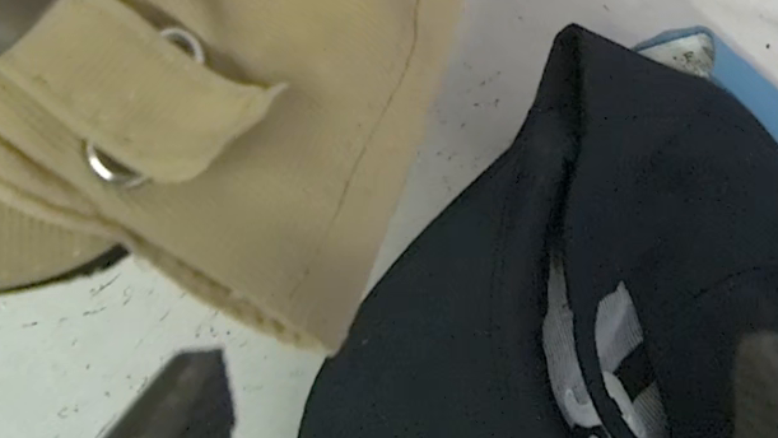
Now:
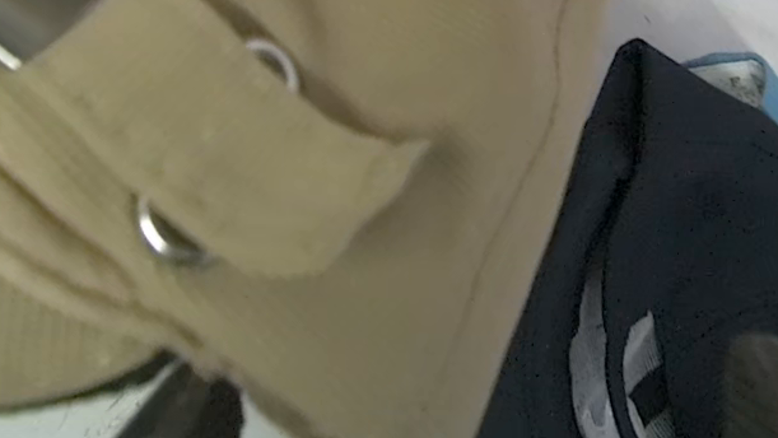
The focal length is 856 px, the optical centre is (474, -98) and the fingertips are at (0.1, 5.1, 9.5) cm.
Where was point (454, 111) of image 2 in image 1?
[323, 63]
